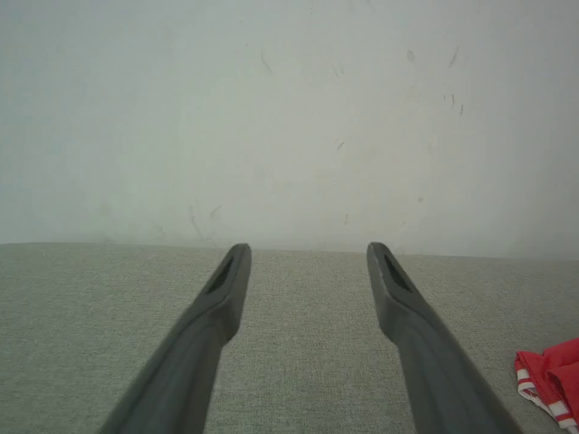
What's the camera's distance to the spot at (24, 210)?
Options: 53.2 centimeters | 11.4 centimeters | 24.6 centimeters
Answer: 53.2 centimeters
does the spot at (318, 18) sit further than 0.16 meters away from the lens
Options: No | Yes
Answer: Yes
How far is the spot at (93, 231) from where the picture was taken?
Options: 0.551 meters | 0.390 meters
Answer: 0.551 meters
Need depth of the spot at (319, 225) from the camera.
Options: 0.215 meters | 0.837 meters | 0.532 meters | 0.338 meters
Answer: 0.532 meters
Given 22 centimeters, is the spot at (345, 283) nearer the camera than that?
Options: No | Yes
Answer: No
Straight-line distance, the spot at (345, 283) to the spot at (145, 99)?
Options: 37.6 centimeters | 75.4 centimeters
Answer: 37.6 centimeters
